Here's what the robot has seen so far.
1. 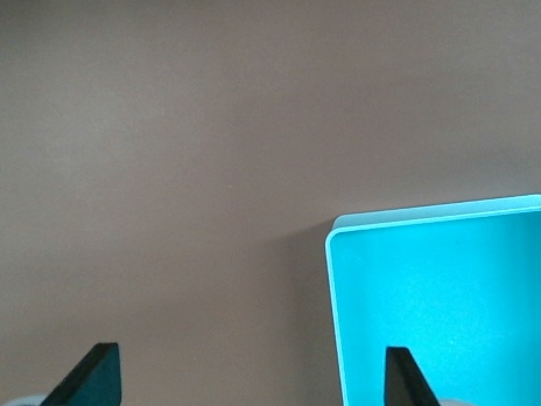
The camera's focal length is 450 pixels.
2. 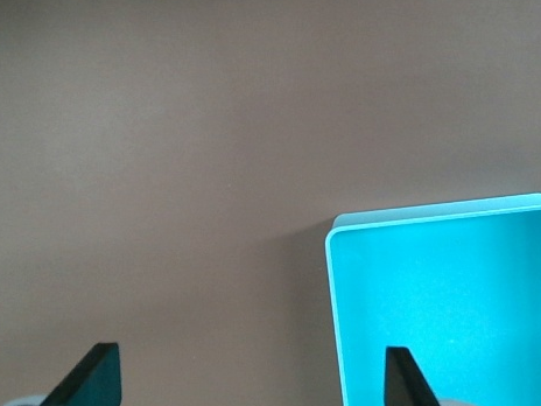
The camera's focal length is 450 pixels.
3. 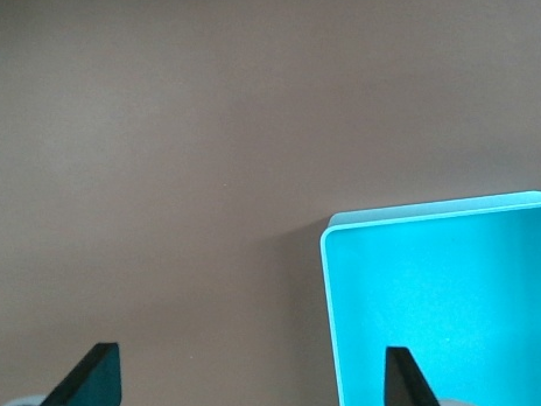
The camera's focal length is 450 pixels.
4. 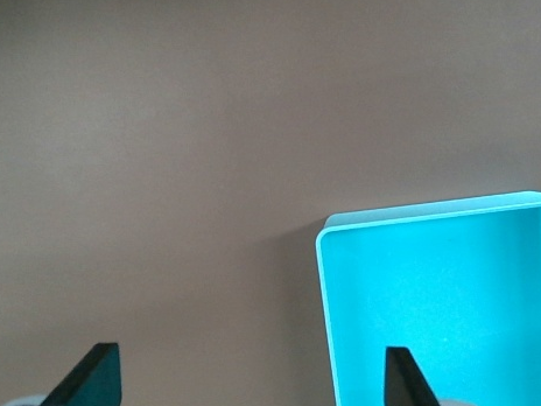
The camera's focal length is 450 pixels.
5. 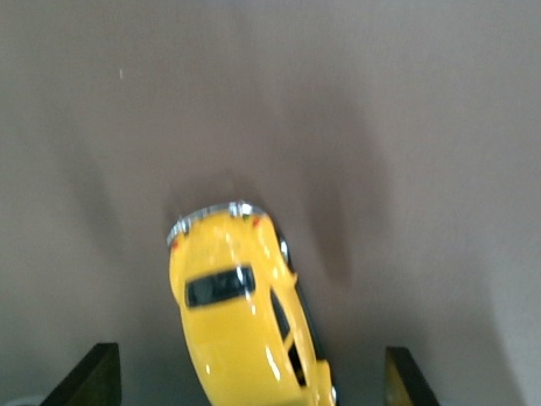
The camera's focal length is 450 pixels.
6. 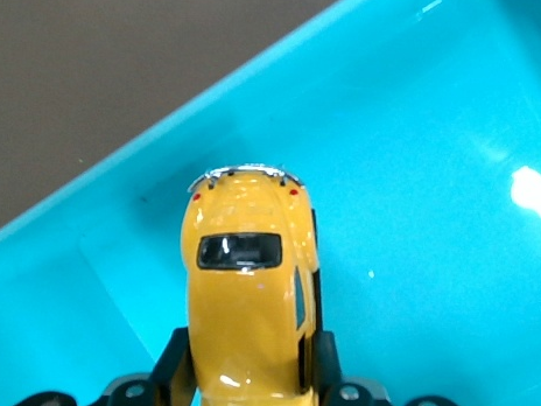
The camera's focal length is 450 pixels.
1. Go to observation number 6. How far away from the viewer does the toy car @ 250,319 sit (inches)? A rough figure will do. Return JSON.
{"answer_in": 5}
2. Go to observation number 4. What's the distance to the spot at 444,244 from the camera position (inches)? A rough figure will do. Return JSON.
{"answer_in": 18}
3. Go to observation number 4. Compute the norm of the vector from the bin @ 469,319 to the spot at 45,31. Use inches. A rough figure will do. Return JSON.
{"answer_in": 21}
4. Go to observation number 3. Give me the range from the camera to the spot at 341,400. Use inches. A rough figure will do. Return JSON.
{"answer_in": 16}
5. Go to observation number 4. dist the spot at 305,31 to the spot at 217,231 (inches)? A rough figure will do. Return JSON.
{"answer_in": 9}
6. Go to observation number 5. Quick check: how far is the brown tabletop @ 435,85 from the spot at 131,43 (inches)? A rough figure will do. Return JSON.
{"answer_in": 4}
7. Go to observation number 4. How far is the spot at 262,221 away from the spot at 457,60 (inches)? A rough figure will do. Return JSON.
{"answer_in": 10}
